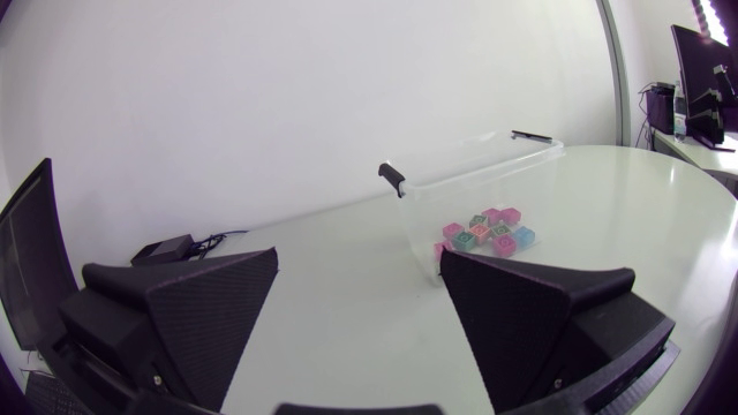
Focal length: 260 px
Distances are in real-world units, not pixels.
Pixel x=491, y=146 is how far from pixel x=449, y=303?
32 centimetres.
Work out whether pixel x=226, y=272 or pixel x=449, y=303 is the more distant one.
Pixel x=449, y=303.
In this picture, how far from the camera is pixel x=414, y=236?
39 centimetres.
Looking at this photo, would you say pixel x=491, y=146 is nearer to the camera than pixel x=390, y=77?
Yes.
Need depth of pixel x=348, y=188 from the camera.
78 centimetres.
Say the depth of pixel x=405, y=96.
72 centimetres.
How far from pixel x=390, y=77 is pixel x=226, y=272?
73 centimetres.
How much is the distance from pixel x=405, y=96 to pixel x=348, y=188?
32 centimetres.
